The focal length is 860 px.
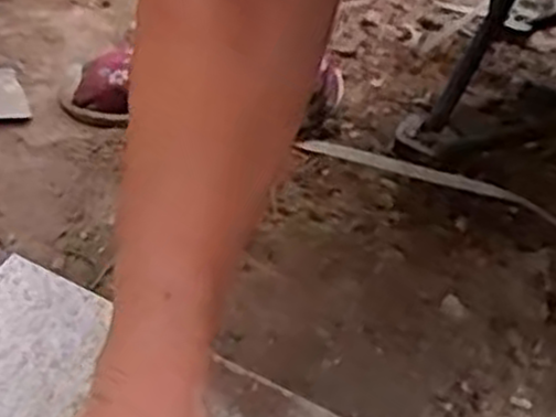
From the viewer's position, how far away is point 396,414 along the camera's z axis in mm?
550

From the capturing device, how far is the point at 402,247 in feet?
2.186

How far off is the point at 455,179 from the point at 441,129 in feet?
0.201

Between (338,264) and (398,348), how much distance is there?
8.4cm

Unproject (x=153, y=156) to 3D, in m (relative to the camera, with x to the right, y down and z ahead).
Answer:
(-0.049, -0.021, 0.341)

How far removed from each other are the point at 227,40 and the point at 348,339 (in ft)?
0.995

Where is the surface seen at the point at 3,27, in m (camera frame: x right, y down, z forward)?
(-0.273, -0.184, 0.826)

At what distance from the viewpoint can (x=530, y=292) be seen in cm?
64.1

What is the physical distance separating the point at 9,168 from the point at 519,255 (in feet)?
1.272

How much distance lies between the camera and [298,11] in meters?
0.350

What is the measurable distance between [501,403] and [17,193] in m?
0.372

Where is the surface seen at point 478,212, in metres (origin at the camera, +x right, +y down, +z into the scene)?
(0.144, 0.002, 0.691)

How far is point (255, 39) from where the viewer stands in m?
0.343

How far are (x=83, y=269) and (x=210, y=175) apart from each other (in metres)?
0.280

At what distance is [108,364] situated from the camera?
0.335 meters

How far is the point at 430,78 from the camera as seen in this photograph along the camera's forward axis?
0.841m

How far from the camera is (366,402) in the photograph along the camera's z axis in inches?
21.58

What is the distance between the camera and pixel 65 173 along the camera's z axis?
2.250ft
